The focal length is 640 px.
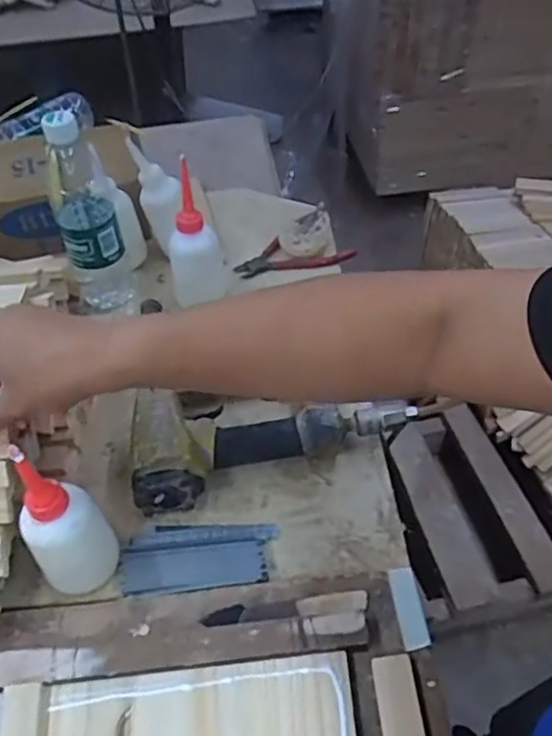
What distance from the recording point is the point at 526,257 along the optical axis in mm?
1301

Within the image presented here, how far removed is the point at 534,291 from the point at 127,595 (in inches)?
15.17

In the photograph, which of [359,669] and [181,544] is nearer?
[359,669]

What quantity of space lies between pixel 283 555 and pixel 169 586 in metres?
0.10

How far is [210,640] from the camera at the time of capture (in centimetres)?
47.7

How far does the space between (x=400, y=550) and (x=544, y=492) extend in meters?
0.79

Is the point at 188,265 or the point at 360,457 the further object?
the point at 188,265

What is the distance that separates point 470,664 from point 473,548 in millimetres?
197

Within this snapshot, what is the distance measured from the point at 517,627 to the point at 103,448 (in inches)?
35.56

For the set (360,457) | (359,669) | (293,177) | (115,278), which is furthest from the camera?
(293,177)

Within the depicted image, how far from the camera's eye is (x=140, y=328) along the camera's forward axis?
1.397 ft

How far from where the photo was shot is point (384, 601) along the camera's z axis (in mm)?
510

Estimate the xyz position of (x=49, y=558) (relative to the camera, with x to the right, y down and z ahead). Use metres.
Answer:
(-0.176, 0.148, 0.495)

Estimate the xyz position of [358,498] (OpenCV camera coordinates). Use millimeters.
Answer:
(74, 117, 581)

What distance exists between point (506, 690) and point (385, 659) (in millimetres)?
772

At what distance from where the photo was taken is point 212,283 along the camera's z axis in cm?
74.2

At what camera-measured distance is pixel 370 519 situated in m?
0.57

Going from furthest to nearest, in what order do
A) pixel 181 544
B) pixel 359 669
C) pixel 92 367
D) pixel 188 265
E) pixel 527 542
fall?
pixel 527 542, pixel 188 265, pixel 181 544, pixel 359 669, pixel 92 367

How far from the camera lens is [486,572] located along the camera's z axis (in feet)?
3.79

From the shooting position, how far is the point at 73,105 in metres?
1.03

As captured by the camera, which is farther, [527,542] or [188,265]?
[527,542]

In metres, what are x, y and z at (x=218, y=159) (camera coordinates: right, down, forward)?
(-0.097, -0.350, 1.079)

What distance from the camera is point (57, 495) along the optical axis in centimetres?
47.1
